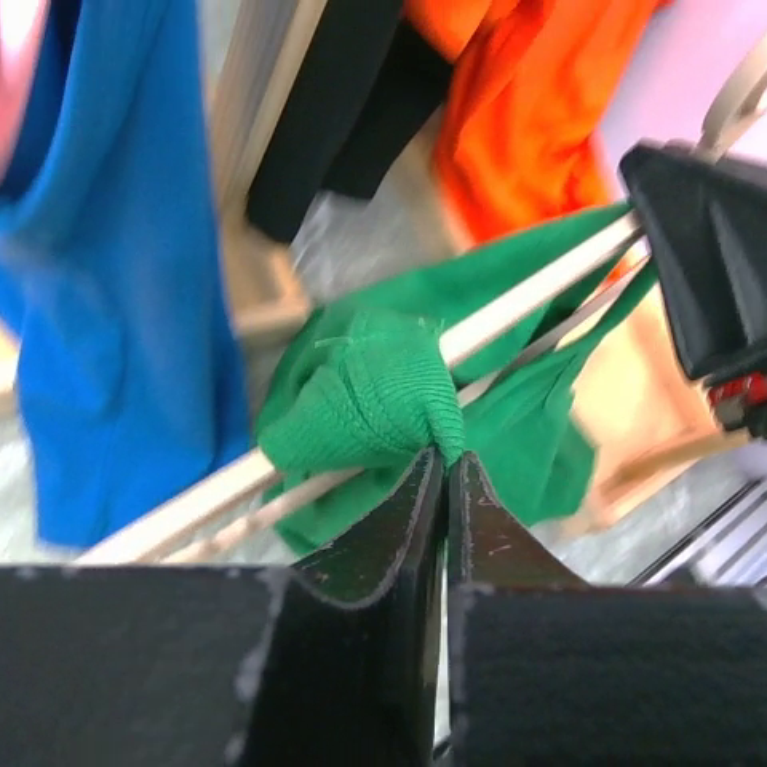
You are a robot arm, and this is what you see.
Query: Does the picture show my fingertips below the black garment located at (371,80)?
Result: yes
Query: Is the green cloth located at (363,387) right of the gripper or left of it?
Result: left
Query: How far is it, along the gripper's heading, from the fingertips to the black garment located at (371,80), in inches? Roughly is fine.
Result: 13
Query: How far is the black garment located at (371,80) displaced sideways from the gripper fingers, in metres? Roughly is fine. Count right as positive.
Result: -0.07
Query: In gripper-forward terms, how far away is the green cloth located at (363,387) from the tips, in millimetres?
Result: 14
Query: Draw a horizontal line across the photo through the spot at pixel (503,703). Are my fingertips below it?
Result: no
